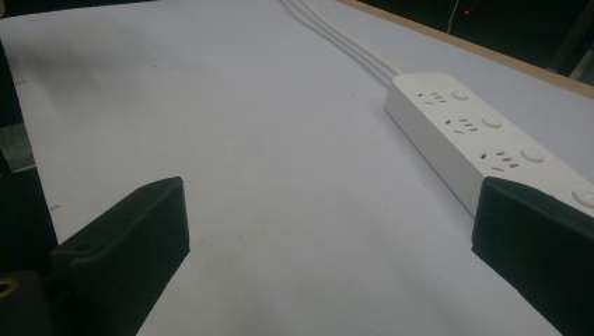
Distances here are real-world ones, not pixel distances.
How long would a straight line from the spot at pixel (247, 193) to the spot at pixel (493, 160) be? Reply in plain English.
Best guess: 17.1 centimetres.
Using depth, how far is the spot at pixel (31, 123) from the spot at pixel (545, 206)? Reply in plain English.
About 33.9 centimetres apart.
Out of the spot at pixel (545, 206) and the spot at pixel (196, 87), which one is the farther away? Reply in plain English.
That's the spot at pixel (196, 87).
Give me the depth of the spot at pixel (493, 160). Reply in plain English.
20.6 centimetres, roughly.
